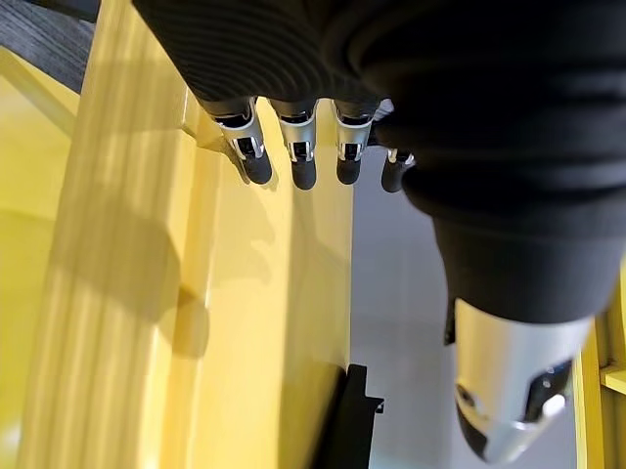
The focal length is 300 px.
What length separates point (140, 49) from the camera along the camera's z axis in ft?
0.422

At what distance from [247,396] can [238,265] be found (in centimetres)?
7.0

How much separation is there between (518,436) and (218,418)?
110 mm

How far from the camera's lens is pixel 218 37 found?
0.223 ft

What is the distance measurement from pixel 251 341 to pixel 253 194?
79mm

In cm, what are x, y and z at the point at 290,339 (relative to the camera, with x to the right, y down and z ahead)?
(-2.0, 6.2, 21.6)

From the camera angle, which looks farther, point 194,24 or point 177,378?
point 177,378

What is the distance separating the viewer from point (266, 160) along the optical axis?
14.6 centimetres

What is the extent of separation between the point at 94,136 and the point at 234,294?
0.086 meters

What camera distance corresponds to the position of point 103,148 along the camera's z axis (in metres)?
0.120

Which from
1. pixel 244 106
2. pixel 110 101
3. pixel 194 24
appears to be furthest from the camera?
pixel 110 101

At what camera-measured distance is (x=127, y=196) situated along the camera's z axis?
11.3 cm

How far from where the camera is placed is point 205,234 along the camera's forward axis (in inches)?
4.71

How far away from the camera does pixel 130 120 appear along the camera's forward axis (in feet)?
0.398

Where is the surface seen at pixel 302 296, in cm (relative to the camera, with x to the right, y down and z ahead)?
(-1.3, 3.4, 23.5)

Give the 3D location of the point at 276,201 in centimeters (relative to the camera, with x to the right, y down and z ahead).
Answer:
(-2.7, -3.1, 19.0)

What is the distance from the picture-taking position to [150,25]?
68 millimetres

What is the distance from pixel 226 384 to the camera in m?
0.141

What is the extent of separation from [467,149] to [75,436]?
0.133 metres

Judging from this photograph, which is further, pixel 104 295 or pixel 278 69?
pixel 104 295

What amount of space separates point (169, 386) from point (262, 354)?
0.248 feet

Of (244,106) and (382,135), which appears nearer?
(382,135)

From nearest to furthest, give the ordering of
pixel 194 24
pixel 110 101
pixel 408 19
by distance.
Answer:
pixel 408 19 < pixel 194 24 < pixel 110 101
